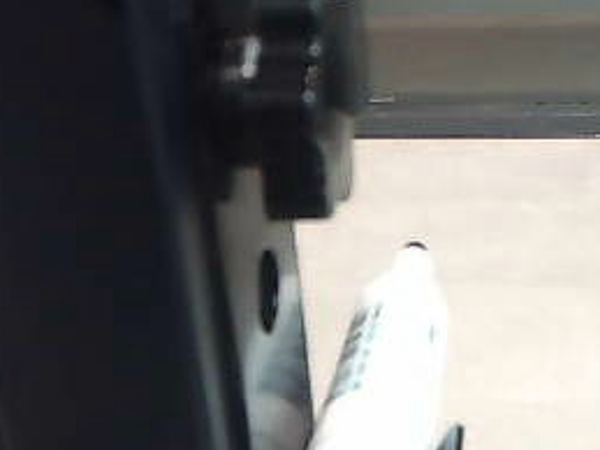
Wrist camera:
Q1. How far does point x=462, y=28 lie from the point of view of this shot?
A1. ~211.7 centimeters

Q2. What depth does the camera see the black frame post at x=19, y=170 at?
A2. ~8.7 centimeters

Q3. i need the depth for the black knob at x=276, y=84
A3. ~9.1 centimeters

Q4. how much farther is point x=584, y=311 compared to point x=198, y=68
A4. ~151.6 centimeters

